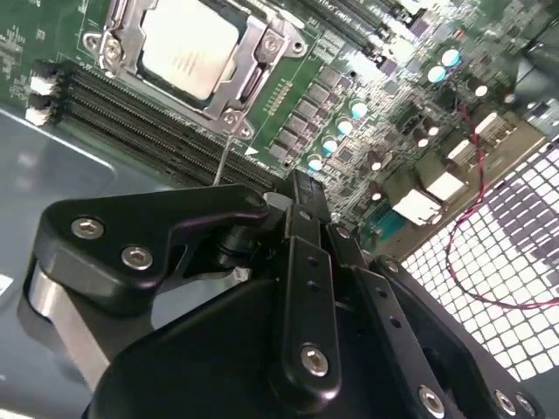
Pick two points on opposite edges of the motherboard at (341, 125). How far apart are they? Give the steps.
True size ≈ 26.9 cm
Opposite edges: (35, 125), (523, 125)
Size in pixels = 523 - 35 = 488 px
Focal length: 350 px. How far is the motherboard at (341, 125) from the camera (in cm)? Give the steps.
Distance from the camera = focal length × true size / size in pixels = 350 × 26.9 / 488 = 19.3 cm
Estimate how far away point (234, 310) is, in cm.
7.4
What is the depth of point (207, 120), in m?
0.207
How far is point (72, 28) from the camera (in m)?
0.183
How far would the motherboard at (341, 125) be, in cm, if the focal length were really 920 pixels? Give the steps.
Distance from the camera = focal length × true size / size in pixels = 920 × 26.9 / 488 = 50.7 cm
